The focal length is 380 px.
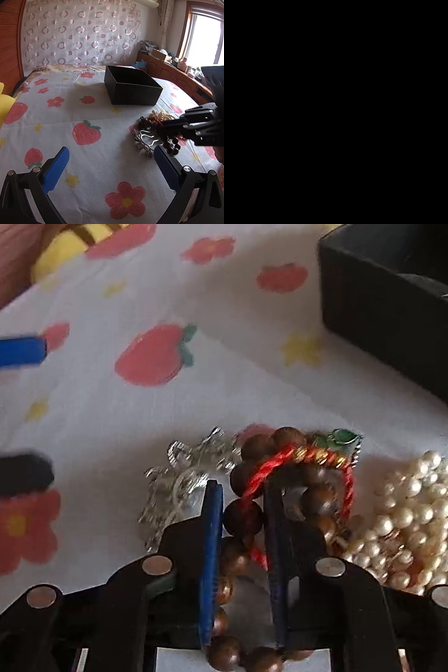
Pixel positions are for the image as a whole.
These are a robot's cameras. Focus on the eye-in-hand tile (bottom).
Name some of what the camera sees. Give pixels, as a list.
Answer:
- wooden bead bracelet (244, 538)

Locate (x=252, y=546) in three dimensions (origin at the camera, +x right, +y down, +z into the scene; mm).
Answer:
(9, 34, 125)

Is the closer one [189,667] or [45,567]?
[189,667]

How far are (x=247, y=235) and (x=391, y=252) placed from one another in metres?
0.132

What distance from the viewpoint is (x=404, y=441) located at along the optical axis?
6.06 inches

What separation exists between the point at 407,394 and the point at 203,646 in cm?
14.7

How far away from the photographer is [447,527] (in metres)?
0.118

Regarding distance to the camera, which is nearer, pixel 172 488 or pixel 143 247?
pixel 172 488

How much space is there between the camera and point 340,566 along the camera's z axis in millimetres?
82

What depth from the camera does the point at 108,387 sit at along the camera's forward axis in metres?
0.210

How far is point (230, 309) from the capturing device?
224mm

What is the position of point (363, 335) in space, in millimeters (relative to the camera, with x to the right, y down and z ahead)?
(70, -56, 174)

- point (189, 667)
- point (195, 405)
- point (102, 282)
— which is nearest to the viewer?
point (189, 667)

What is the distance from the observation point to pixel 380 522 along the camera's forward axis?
0.128m

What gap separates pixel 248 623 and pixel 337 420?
9.7 cm

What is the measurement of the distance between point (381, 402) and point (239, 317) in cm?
10.2

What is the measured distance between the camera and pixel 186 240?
0.287m

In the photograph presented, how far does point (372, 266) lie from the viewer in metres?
0.135
